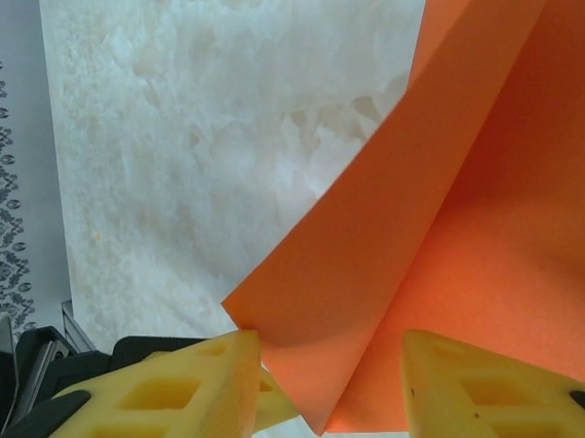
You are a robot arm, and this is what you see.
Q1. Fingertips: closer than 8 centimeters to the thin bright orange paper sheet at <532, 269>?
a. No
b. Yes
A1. b

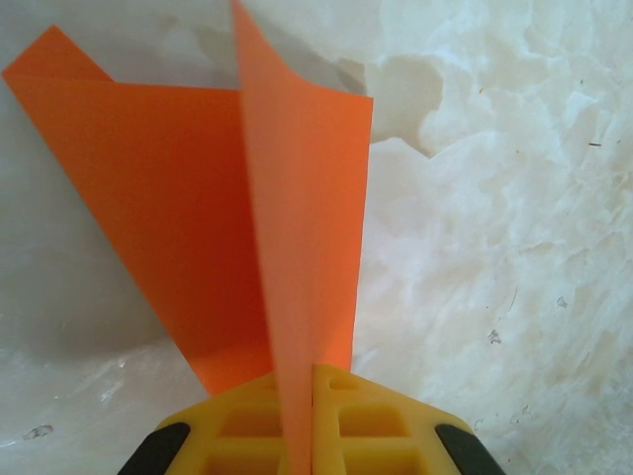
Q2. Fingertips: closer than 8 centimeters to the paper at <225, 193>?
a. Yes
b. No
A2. a

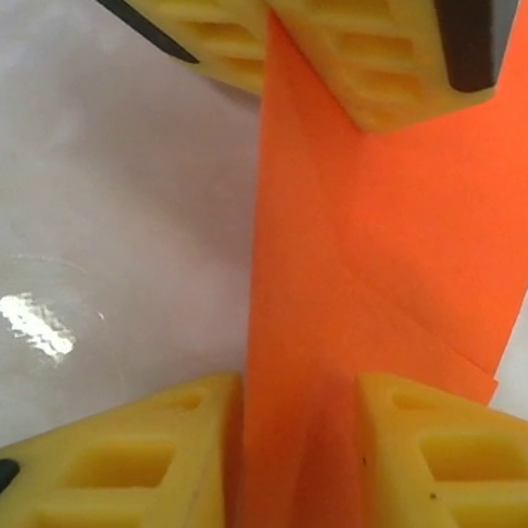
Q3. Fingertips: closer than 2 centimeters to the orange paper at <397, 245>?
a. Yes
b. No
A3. b

